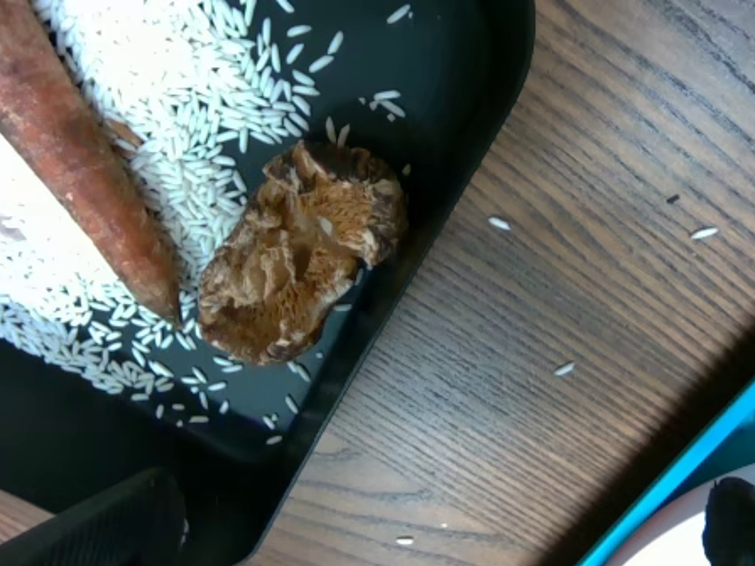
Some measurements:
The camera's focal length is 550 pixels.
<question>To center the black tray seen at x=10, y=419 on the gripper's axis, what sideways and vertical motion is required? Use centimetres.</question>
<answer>left: 13.8 and down: 3.6</answer>
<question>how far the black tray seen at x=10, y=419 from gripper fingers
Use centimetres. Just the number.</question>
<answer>15.8</answer>
